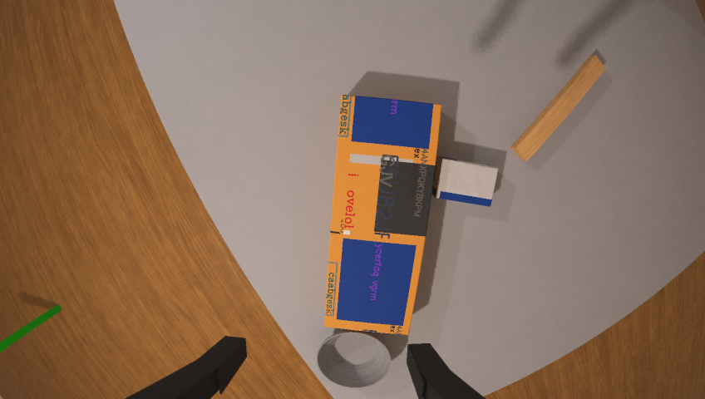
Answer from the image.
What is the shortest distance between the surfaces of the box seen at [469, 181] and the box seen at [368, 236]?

about 0.6 cm

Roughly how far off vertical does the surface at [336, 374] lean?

about 30 deg

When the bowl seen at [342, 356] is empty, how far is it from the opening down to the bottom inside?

about 2.5 cm

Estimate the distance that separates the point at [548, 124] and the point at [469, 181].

about 10.2 cm

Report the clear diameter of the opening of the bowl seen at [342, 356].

about 7.8 cm

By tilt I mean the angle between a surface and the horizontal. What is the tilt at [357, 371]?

about 51 deg

